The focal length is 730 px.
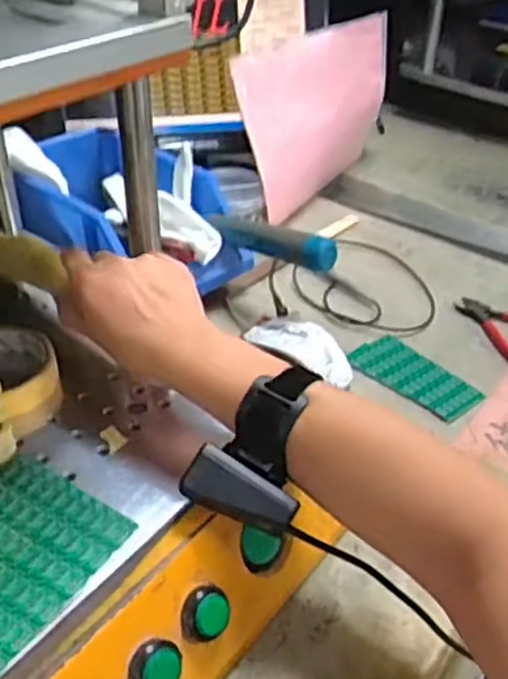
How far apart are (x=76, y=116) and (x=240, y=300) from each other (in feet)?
0.964

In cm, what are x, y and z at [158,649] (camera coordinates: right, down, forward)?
(-5.3, 17.4, 40.7)

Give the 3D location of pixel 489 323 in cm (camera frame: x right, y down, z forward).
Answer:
(25.0, -1.7, 76.2)

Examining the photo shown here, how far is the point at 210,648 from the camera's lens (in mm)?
435

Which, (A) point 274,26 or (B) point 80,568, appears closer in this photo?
(B) point 80,568

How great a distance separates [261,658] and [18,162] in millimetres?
520

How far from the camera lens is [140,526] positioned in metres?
0.445

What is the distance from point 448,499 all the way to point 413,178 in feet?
2.551

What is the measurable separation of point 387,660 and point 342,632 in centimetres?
3.4

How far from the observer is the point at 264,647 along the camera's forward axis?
473 millimetres

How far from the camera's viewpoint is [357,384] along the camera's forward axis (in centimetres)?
67.4

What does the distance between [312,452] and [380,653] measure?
0.523 ft

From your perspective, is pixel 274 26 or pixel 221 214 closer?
pixel 221 214

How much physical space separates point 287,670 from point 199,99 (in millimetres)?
667

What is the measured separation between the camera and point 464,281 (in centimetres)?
83.6

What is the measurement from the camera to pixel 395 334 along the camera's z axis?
738 millimetres

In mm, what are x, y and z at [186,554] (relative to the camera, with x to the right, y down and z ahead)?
(-40, 129, 436)

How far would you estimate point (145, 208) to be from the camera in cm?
55.9

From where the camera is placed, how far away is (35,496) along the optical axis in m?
0.457

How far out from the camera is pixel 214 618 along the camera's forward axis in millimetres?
433

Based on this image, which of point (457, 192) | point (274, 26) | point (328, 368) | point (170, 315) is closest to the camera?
point (170, 315)

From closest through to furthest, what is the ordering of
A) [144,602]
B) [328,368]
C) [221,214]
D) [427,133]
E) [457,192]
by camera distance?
[144,602], [328,368], [221,214], [457,192], [427,133]

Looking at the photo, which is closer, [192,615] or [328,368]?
[192,615]
